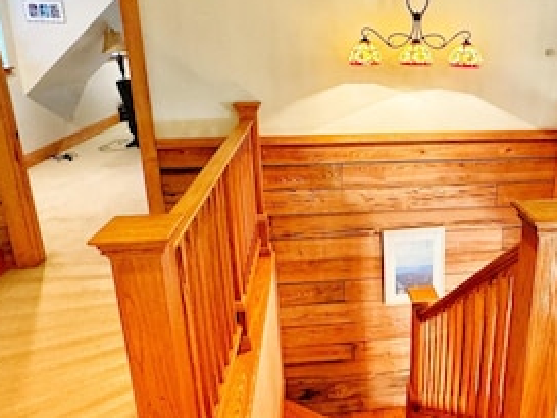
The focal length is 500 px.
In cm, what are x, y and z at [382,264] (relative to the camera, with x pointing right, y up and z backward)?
(80, -40, -354)

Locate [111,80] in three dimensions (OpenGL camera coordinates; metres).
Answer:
(-2.31, 1.94, -8.19)

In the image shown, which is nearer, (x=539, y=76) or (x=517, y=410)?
(x=517, y=410)

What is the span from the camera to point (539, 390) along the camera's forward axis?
124cm

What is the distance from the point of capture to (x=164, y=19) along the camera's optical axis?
3282 mm

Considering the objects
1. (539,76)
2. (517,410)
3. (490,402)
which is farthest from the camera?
(539,76)

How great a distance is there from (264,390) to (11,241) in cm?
211

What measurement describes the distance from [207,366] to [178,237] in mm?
551

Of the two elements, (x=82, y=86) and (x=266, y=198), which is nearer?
(x=266, y=198)

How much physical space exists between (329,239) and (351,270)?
0.29m

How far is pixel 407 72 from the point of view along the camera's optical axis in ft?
10.7

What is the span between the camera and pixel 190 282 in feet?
4.96

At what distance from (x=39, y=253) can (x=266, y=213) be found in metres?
1.53

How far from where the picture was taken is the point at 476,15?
3.10 meters

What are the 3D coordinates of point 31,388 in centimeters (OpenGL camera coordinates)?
(-102, -78, -252)

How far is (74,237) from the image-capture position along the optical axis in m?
4.21

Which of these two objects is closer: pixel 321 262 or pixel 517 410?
pixel 517 410

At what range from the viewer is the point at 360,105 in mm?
3344

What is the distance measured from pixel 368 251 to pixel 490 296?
1.83 metres

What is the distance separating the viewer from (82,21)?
20.0 feet

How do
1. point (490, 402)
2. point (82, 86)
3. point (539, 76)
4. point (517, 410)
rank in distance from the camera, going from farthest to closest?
point (82, 86) → point (539, 76) → point (490, 402) → point (517, 410)

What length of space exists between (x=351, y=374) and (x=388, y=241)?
109 centimetres

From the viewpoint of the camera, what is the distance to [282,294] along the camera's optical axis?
3705mm
